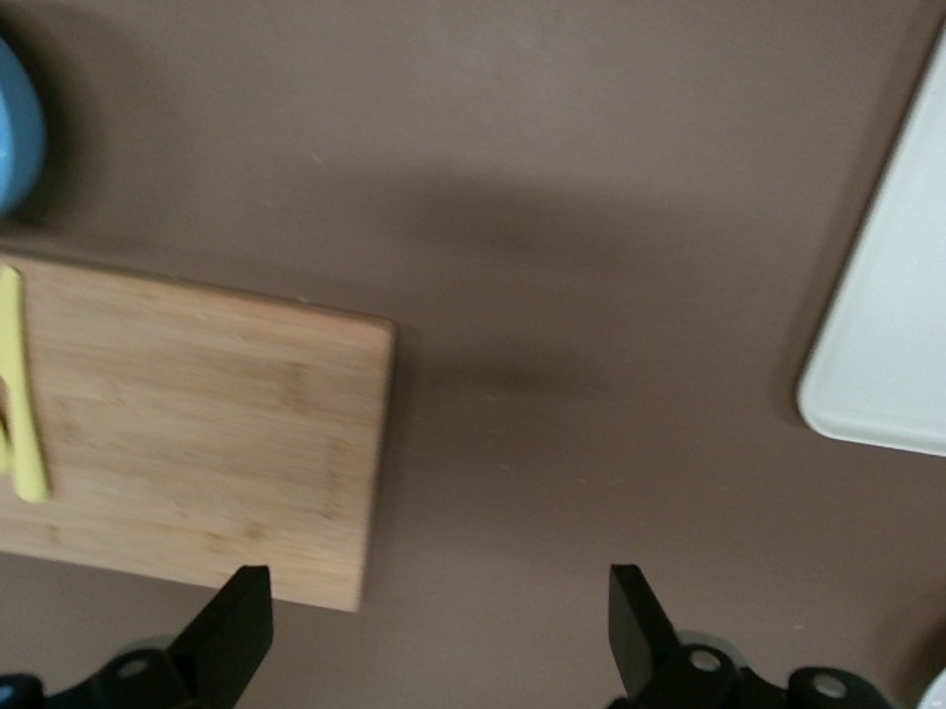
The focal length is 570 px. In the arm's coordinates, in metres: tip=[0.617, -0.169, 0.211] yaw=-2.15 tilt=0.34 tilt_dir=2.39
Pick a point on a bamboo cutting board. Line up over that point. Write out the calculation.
Bamboo cutting board: pixel (192, 443)
Where the gripper would land: (480, 319)
Error right in the picture: about -0.198 m
Error up in the picture: about -0.083 m
Picture right, in the arm's axes = (cos(yaw), sin(yaw)) = (cos(-2.15), sin(-2.15)) = (-0.547, -0.837)
Picture up, in the arm's axes = (-sin(yaw), cos(yaw)) = (0.837, -0.547)
Move = error right * picture right + error up * picture up = -0.198 * (-0.547, -0.837) + (-0.083) * (0.837, -0.547) = (0.039, 0.211) m
Target = tip + move = (0.617, -0.169) + (0.039, 0.211) = (0.656, 0.042) m
Distance to move = sqrt(0.039^2 + 0.211^2) = 0.215 m
Lined up before moving (within 0.02 m)? 0.215 >= 0.02, so no
